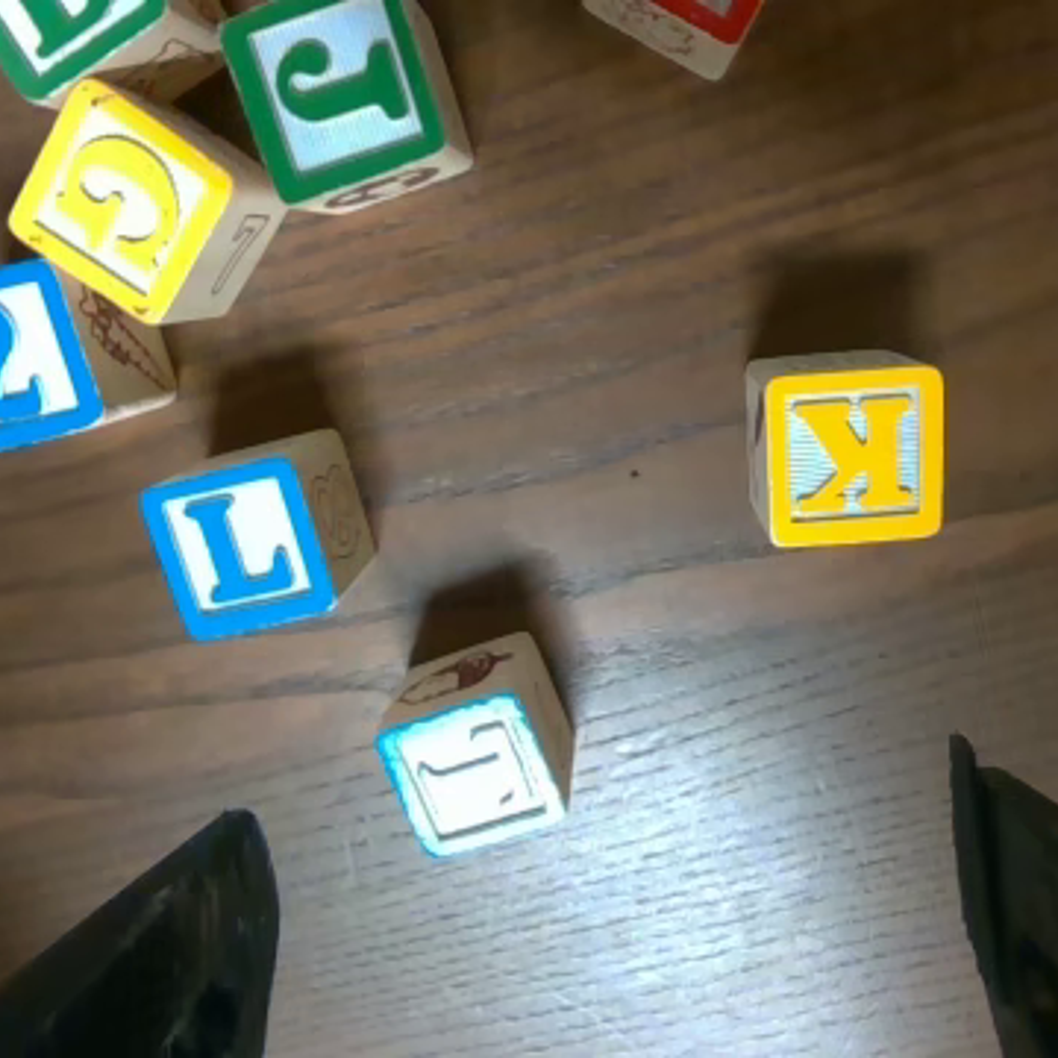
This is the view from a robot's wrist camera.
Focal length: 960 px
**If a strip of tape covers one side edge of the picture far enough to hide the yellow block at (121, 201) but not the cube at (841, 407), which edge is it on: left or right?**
Left

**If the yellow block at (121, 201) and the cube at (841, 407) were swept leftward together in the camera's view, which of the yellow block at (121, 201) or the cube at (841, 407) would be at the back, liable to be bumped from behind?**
The cube

